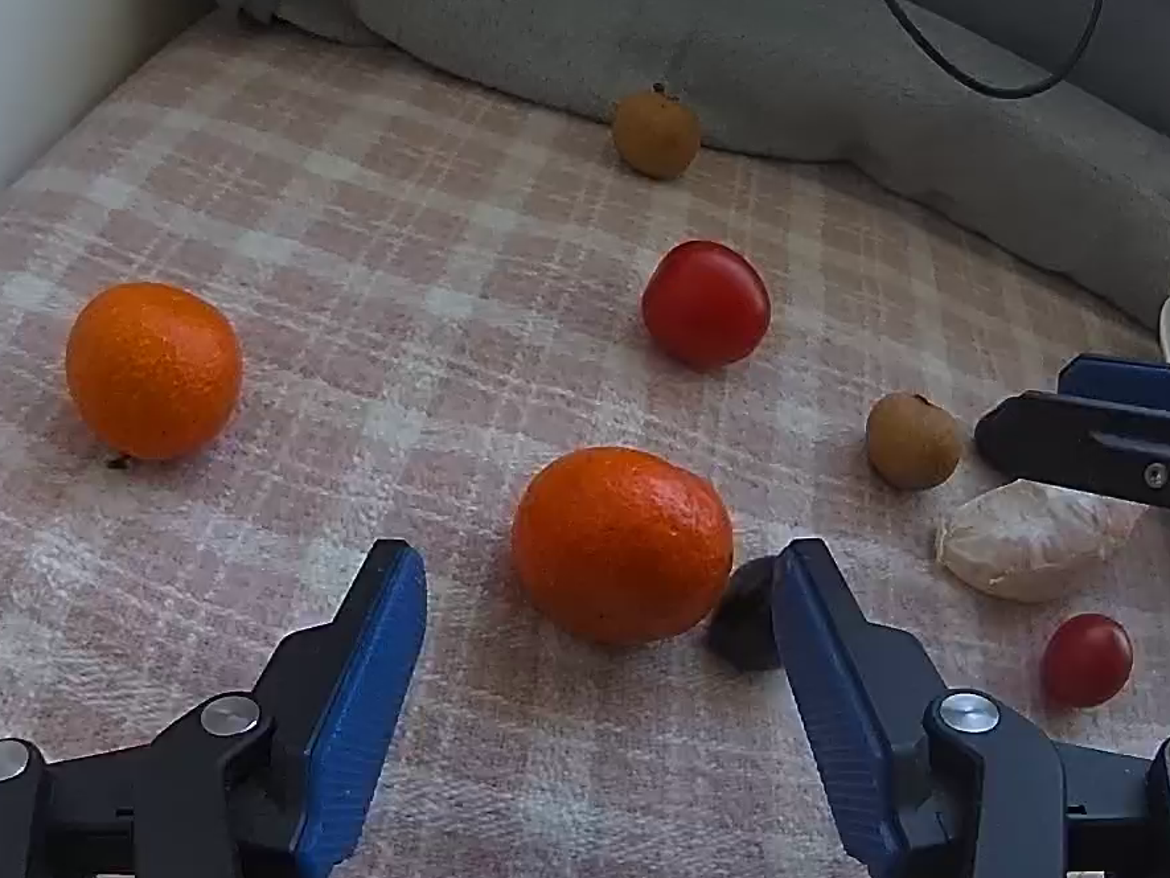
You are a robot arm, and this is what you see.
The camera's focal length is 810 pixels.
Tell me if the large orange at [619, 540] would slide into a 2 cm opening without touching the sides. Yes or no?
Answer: No.
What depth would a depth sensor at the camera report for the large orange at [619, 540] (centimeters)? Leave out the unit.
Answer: 13.4
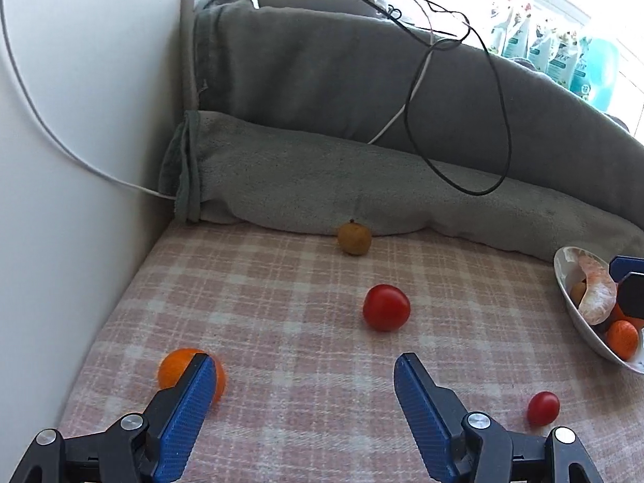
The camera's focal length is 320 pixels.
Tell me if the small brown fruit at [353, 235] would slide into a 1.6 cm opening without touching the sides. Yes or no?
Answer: No.
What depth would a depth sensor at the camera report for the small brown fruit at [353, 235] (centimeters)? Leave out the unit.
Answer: 26.1
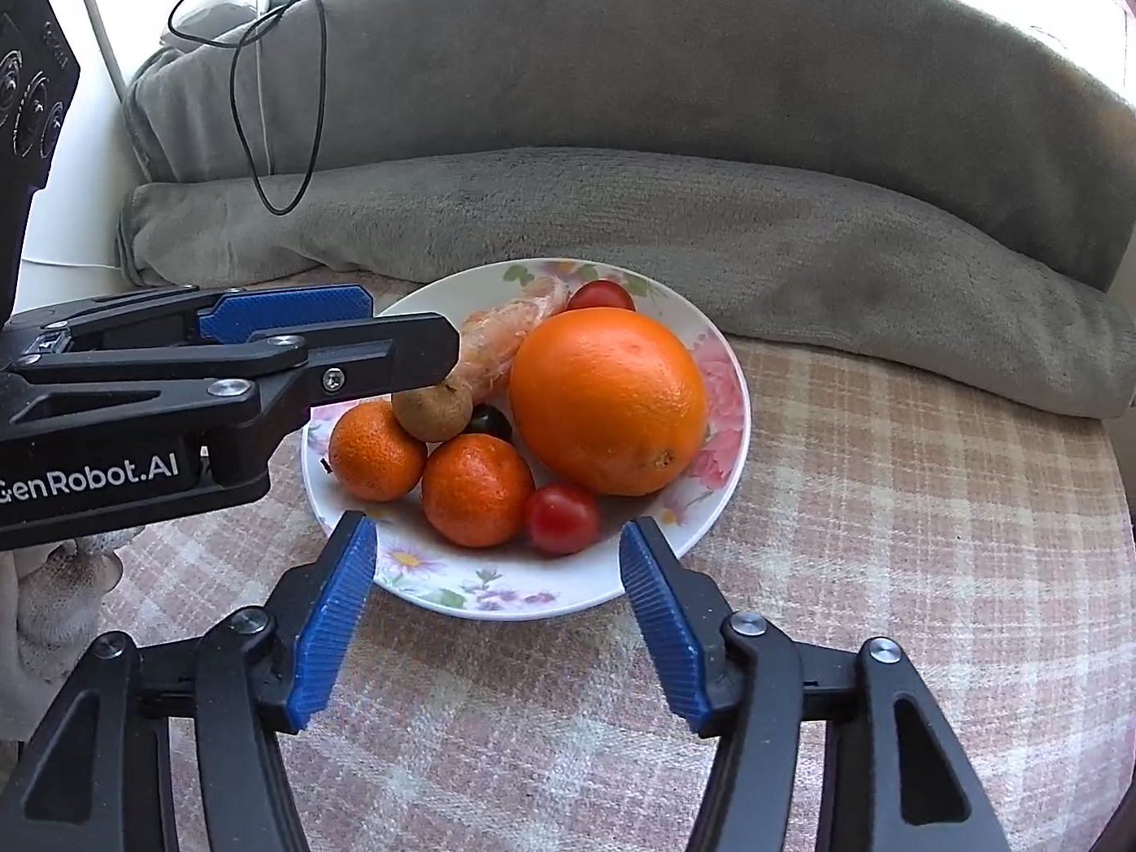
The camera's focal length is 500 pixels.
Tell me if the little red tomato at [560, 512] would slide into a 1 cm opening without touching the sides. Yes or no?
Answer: No.
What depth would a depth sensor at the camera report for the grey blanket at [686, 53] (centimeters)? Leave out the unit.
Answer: 19.0
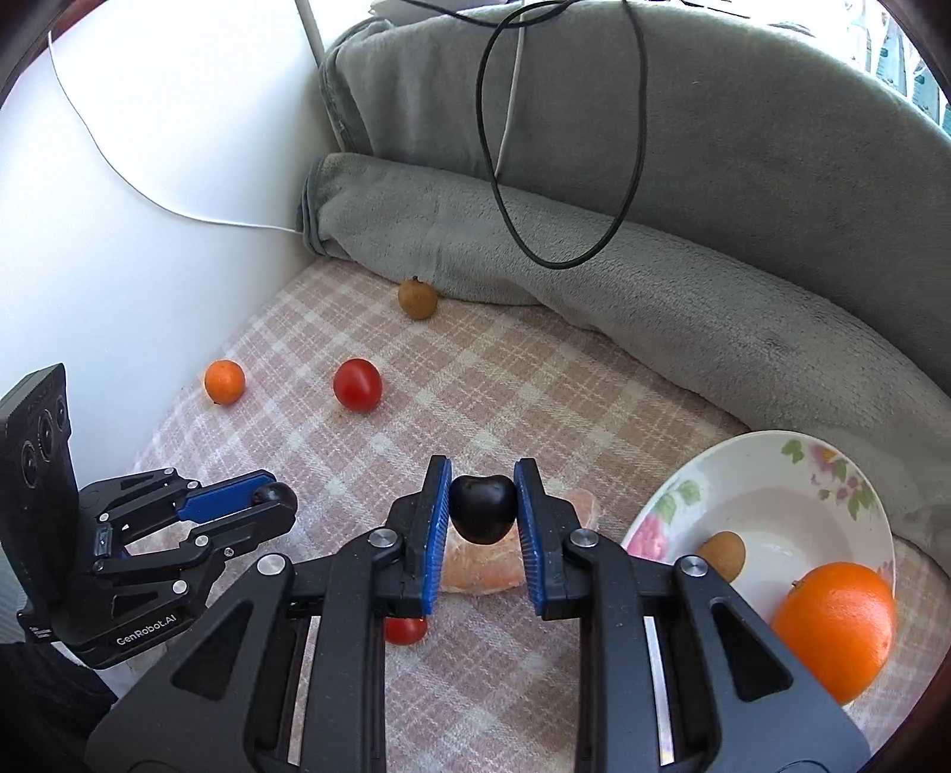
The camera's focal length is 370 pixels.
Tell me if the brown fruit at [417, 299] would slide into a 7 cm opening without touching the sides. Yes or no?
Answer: Yes.
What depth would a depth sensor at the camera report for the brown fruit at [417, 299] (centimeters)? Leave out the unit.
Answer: 24.9
